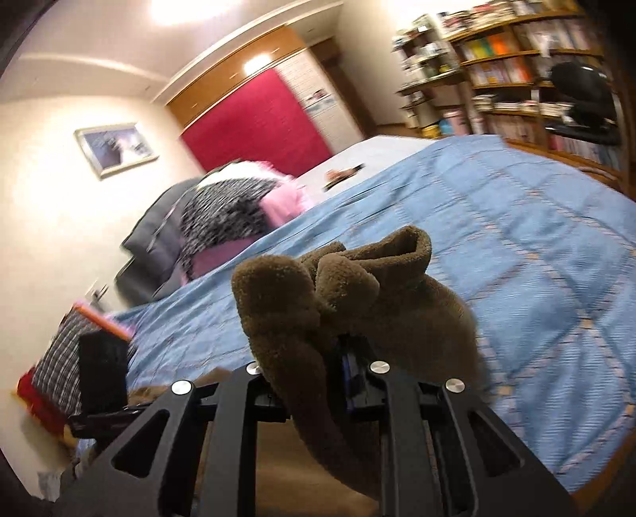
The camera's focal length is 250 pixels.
the bedspread at (516, 238) to the point at (177, 300) dist	1.08 m
camera range to the point at (327, 144)	3.29 m
the bedspread at (516, 238) distance from lens	0.29 m
depth of the bunched brown pants at (278, 286)	0.08 m
